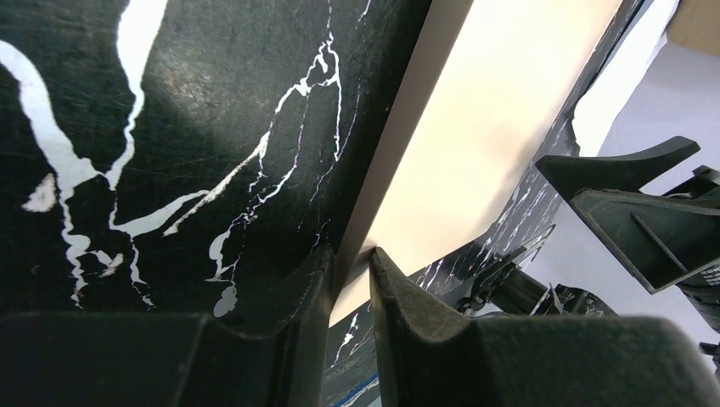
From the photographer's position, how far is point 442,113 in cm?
14.7

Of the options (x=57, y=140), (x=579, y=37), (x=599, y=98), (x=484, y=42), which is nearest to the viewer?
(x=57, y=140)

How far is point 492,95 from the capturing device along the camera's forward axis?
0.578 ft

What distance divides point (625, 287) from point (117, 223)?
0.824m

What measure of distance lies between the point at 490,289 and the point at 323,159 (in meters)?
0.441

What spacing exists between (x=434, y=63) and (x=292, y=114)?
0.189 ft

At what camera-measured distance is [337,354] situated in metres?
0.225

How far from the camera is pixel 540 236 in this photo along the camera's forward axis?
2.230 ft

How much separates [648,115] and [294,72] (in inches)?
29.16

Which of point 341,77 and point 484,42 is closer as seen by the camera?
point 341,77

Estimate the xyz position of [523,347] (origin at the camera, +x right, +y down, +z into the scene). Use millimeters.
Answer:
(15, 12, 32)

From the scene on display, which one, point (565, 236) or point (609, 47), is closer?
point (609, 47)

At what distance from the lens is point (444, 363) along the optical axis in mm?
45

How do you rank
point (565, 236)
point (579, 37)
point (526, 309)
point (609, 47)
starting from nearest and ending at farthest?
point (579, 37)
point (609, 47)
point (526, 309)
point (565, 236)

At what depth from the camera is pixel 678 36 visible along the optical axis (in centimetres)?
47.6

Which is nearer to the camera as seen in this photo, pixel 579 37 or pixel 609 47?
pixel 579 37

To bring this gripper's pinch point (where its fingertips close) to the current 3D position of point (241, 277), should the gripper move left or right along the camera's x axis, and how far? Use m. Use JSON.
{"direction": "left", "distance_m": 0.035}

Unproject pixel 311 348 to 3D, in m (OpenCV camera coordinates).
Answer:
(-0.011, 0.036, 0.093)

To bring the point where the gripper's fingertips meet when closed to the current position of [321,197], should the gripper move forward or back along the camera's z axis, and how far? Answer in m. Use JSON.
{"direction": "back", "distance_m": 0.019}

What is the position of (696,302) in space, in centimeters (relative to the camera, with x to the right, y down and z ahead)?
(27.6, 7.7, 29.2)

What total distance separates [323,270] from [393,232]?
6.4 cm

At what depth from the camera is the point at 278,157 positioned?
0.105 meters

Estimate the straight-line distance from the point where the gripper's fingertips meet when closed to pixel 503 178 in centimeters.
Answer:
16.9

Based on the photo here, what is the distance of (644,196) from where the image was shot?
0.235 meters

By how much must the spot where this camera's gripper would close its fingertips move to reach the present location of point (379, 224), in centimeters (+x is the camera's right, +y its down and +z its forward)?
(1.4, -1.0, 0.6)

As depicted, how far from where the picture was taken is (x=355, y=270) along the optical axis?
0.536 ft

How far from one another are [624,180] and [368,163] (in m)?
0.276
